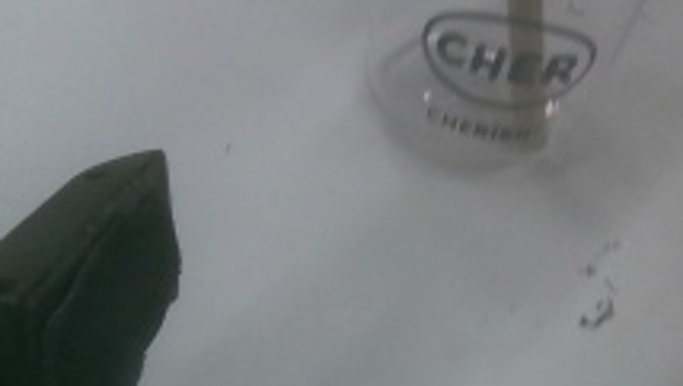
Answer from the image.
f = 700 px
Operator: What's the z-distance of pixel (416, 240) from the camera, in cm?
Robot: Its depth is about 19.6 centimetres.
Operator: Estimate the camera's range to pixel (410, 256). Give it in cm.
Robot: I'd say 19.3 centimetres.
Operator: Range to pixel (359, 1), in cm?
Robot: Somewhere near 25.3 centimetres.
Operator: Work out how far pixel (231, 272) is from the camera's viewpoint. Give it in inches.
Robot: Close to 7.3 inches.
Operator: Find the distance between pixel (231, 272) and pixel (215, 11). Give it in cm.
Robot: roughly 10.4 centimetres
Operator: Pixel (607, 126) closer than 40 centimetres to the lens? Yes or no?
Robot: yes
